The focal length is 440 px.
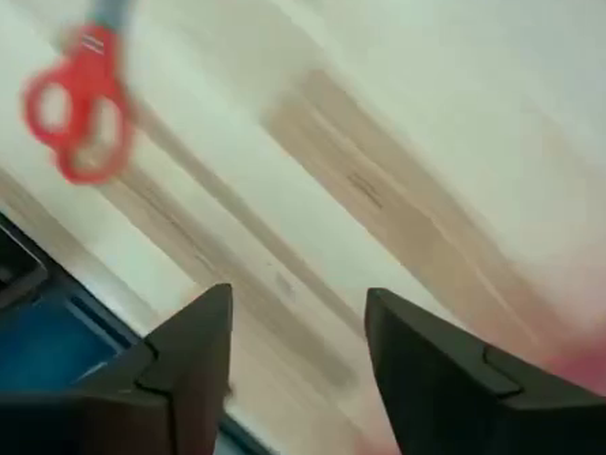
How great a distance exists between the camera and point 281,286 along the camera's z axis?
0.782ft

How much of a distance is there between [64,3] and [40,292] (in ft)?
0.488

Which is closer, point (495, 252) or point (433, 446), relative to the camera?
point (433, 446)

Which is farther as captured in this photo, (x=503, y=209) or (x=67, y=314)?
(x=67, y=314)

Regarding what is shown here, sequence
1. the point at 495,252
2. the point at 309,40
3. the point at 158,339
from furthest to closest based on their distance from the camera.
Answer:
the point at 495,252 → the point at 309,40 → the point at 158,339

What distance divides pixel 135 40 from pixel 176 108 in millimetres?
36

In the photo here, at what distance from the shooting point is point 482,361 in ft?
0.229

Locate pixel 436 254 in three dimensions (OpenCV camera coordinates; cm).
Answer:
(6.5, 1.3, 22.7)

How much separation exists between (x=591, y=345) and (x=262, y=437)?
0.621 feet

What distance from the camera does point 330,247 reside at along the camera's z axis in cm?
22.9

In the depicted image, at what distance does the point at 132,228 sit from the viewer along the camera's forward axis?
0.233 m

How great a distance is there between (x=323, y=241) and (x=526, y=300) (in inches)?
4.14

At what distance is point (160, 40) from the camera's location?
201 mm

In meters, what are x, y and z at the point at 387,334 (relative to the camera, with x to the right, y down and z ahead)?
(0.017, 0.021, 0.091)

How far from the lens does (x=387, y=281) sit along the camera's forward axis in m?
0.233

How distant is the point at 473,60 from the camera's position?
197 millimetres

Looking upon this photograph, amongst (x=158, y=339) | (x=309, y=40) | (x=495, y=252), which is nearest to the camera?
(x=158, y=339)

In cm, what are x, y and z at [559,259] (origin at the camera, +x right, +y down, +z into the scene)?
(12.2, 1.5, 22.4)

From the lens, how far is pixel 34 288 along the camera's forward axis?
22.2 centimetres

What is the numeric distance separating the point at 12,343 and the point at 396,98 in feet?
0.834

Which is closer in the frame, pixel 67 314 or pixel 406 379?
pixel 406 379

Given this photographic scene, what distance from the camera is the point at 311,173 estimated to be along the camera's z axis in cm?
21.7

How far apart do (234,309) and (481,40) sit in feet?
0.578
